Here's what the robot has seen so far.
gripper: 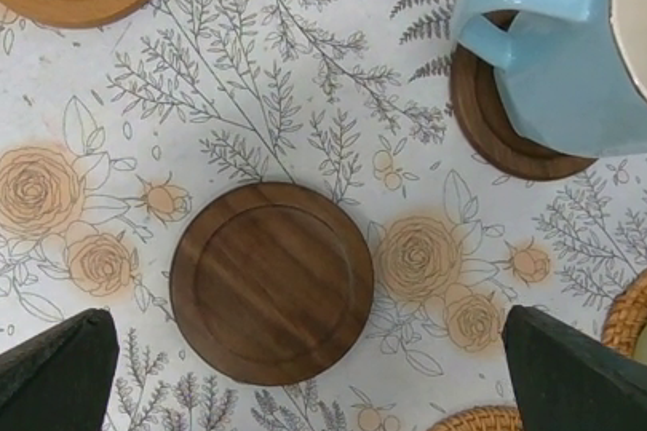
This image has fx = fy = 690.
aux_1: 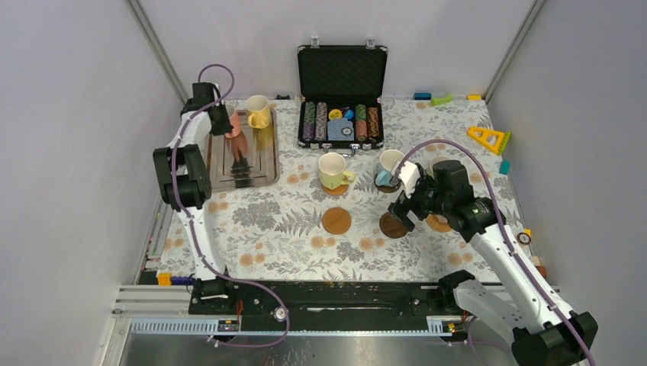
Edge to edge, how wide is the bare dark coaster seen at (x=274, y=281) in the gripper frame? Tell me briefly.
Just about 9 centimetres.
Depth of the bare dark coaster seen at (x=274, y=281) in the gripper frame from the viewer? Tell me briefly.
Looks like 30 centimetres.
